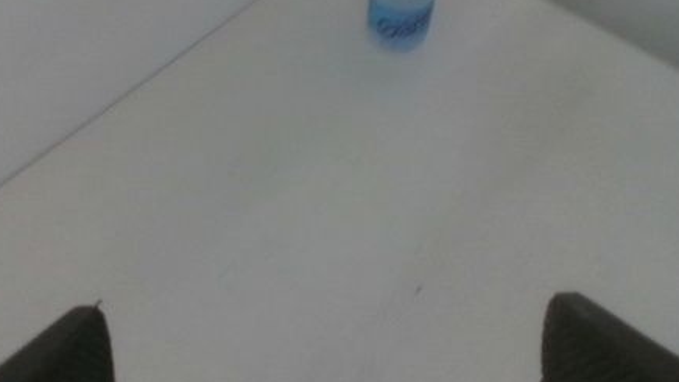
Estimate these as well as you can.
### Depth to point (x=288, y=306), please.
57.4 centimeters

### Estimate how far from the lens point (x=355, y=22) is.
75.4 centimeters

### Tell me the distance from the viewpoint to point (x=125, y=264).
59.3 centimeters

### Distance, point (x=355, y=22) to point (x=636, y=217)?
33.9 centimeters

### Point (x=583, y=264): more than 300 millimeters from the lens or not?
yes

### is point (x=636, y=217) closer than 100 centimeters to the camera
yes

